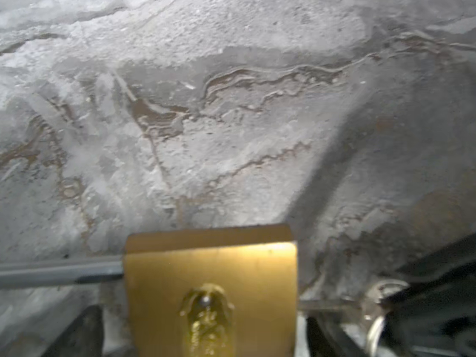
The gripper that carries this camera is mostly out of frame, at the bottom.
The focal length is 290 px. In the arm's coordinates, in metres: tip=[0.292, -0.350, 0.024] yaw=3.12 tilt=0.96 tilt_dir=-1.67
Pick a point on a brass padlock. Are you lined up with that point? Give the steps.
Brass padlock: pixel (212, 292)
Going straight down, the gripper lands at: (207, 326)
Offset right in the image ≈ -0.001 m
Offset up in the image ≈ 0.008 m
Image right, in the arm's axes = (cos(yaw), sin(yaw)) = (cos(3.12), sin(3.12)) = (-1.000, 0.022)
Image up, in the arm's axes = (-sin(yaw), cos(yaw)) = (-0.022, -1.000)
Move = offset right × image right + offset up × image up = -0.001 × (-1.000, 0.022) + 0.008 × (-0.022, -1.000) = (0.001, -0.008) m
Target = tip + move = (0.292, -0.350) + (0.001, -0.008) = (0.293, -0.358) m
Distance to move = √(0.001² + (-0.008)²) = 0.008 m
Lined up (within 0.02 m)? 0.008 < 0.02, so yes
